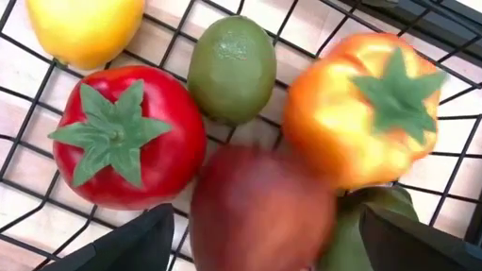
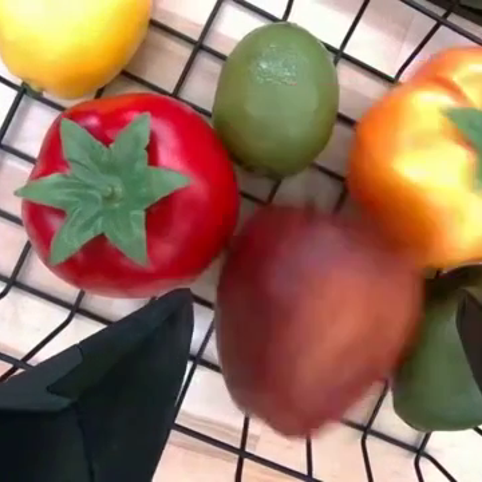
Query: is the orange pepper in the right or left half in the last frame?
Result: Right
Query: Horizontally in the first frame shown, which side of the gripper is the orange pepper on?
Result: Right
